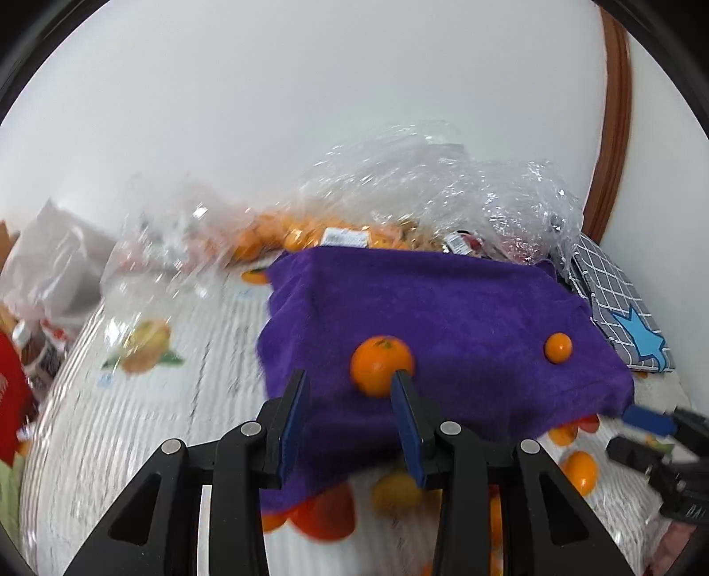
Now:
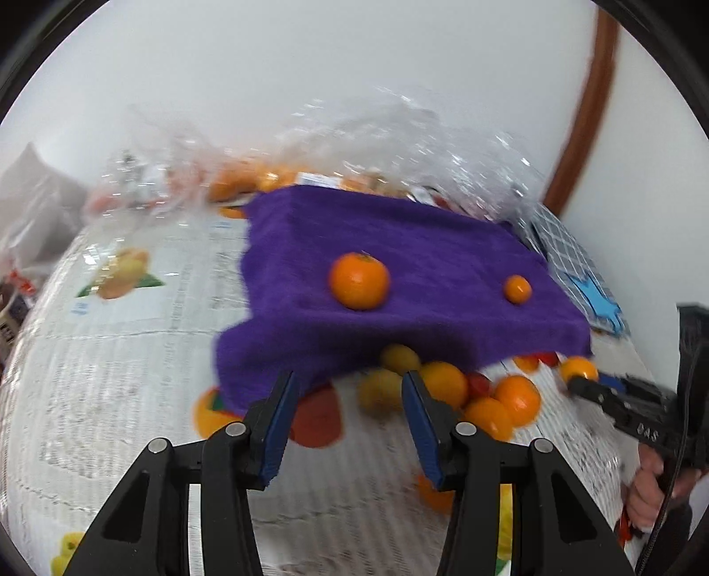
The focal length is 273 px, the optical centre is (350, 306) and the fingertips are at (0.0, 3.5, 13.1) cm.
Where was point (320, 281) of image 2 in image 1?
[339, 367]
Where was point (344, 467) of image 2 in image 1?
[354, 560]
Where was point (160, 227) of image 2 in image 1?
[181, 297]
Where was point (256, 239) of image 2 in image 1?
[274, 318]
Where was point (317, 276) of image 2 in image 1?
[337, 360]
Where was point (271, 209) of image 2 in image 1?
[292, 278]
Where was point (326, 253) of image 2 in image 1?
[348, 330]
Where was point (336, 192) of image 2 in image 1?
[364, 252]
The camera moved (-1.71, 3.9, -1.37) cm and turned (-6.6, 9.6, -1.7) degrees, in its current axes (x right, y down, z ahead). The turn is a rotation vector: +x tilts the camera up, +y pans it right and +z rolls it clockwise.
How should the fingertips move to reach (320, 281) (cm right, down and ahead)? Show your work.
Match in image 1: (339, 367)
Lens distortion: small
With the camera's turn undone = (339, 367) rotated by (6.6, -9.6, 1.7) degrees = (292, 335)
Disparity in y = 335 - 281 = 54 px
Pixels from centre = 335 - 306 = 29 px
Depth = (focal length * move down - pixels from centre * move ahead) / disparity = (273 * 3.9 - 29 * (-1.37)) / 54 = (1064.7 - (-39.73)) / 54 = 1104.43 / 54 = 20.5 cm
Right of the camera = (x - centre x) * depth / focal length = (320 - 350) * 20.5 / 273 = -2.3 cm
Down from the camera = (y - centre y) * depth / focal length = (281 - 306) * 20.5 / 273 = -1.9 cm
From the fingertips = (right, down, depth) - fingertips = (-2.3, -1.9, 20.5) - (0.0, 3.5, 13.1) = (-2.3, -5.4, 7.4) cm
Is that point where the fingertips would close? no
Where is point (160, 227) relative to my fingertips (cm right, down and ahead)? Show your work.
Match in image 1: (181, 297)
Lens distortion: too large to triangulate
Depth by eye: about 22.7 cm
Right of the camera: about -20.0 cm
Down from the camera: about -8.3 cm
From the fingertips = (right, down, depth) - fingertips = (-20.0, -8.3, 22.7) - (0.0, 3.5, 13.1) = (-20.0, -11.8, 9.6) cm
Is that point where the fingertips would close? no
